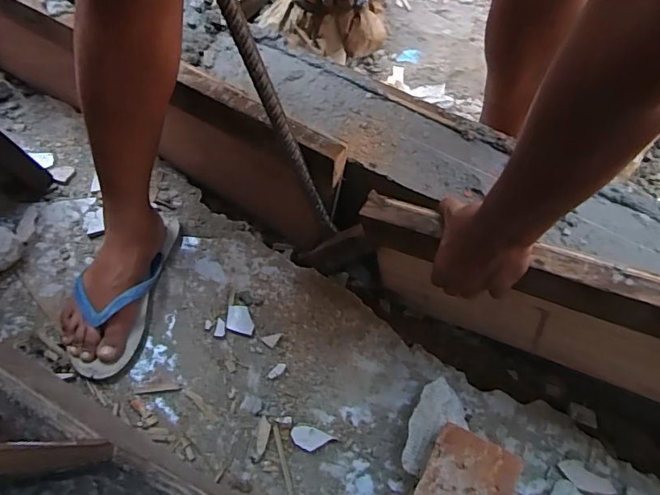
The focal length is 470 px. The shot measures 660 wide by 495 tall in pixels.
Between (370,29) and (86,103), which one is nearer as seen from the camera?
(86,103)

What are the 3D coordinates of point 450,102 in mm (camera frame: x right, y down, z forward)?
(233, -281, 919)

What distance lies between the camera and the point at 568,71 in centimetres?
28.7

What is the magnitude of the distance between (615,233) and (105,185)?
24.31 inches

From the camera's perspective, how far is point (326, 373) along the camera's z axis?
2.123 ft

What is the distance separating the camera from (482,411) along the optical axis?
64.2 centimetres

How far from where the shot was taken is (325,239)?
68.5cm

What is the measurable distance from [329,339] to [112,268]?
31.0 cm

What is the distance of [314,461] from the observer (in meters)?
0.585

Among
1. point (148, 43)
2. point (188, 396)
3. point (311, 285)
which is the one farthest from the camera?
point (311, 285)

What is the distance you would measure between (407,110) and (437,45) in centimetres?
46.0

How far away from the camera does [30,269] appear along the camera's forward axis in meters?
0.677

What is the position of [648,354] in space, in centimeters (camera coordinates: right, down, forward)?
(36.4, 12.2, 54.9)

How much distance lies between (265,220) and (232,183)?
0.268 ft

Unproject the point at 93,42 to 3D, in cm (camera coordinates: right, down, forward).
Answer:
(-24.5, -21.2, 47.5)

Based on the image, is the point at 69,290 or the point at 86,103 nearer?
the point at 86,103

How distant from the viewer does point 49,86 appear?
894 mm

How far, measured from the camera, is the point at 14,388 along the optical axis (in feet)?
1.514

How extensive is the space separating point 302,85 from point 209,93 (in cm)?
13.9

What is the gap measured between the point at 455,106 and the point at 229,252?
0.539 metres

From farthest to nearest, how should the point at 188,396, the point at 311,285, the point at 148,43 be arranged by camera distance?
the point at 311,285 > the point at 188,396 > the point at 148,43

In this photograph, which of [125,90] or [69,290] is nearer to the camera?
[125,90]

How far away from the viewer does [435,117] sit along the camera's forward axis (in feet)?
2.116
